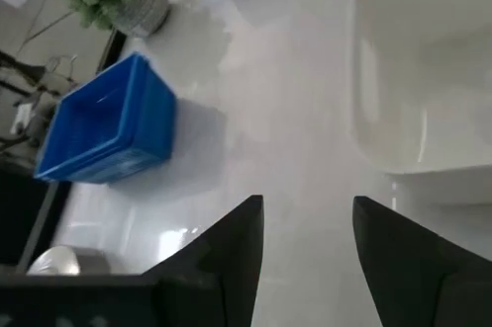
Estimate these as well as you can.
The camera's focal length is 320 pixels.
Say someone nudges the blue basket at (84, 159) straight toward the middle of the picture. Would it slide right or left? right
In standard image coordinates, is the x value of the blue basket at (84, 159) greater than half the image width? no
